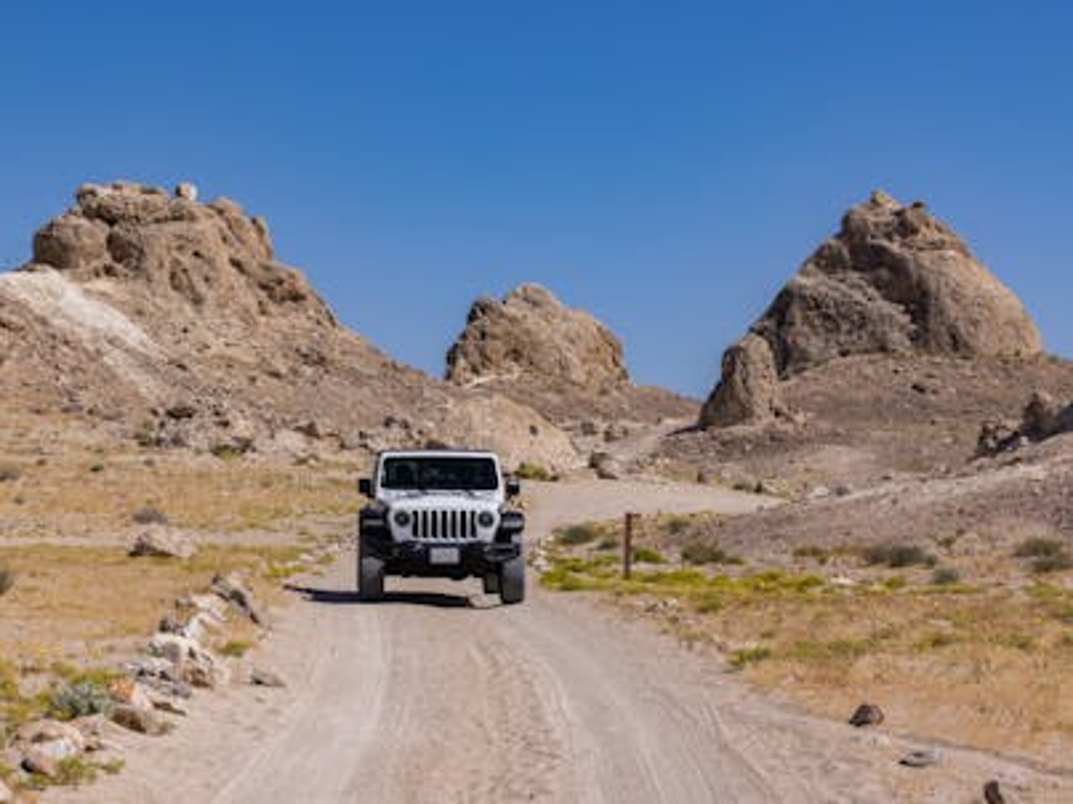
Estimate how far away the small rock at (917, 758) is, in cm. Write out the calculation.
Opposite edges: (898, 758), (942, 758)
Actual size ≈ 36.2 cm
Apparent size = 942 − 898 = 44 px
Focal length ≈ 1330 px
Distance from the camera = focal length × actual size ÷ apparent size = 1330 × 36.2 ÷ 44 = 1094.2 cm
